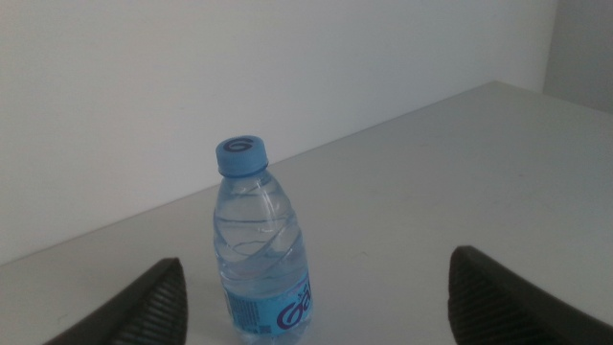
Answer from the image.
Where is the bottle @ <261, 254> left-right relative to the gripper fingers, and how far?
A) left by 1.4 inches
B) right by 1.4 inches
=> A)
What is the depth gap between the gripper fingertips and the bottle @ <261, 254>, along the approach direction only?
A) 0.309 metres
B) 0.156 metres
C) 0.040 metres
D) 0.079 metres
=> B)
